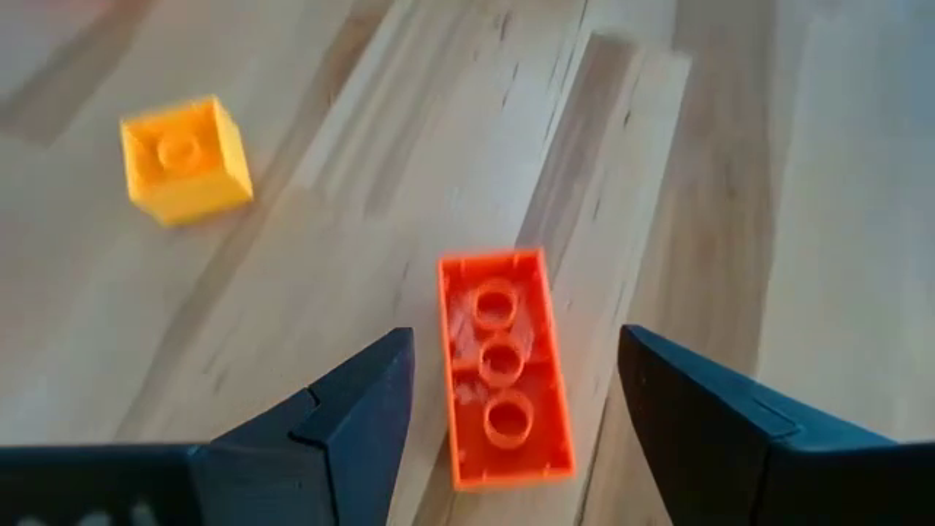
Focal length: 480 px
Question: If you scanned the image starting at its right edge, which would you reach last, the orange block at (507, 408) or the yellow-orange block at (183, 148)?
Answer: The yellow-orange block

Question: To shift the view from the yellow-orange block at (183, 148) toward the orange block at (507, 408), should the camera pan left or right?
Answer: Right

